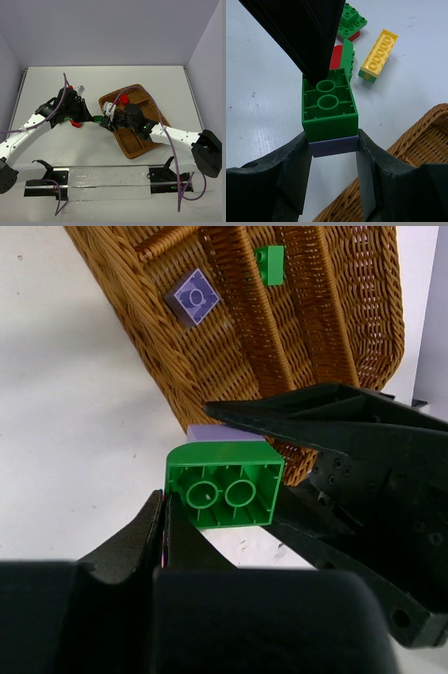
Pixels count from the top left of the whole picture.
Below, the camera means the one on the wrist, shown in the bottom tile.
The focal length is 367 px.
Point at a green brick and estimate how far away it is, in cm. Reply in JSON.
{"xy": [225, 483], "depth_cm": 14.7}
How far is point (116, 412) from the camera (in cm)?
31.8
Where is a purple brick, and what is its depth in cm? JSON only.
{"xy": [194, 297], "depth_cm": 29.7}
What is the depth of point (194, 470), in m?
0.147
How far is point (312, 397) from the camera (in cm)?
19.4
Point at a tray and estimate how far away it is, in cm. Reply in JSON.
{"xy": [163, 347], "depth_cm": 25.7}
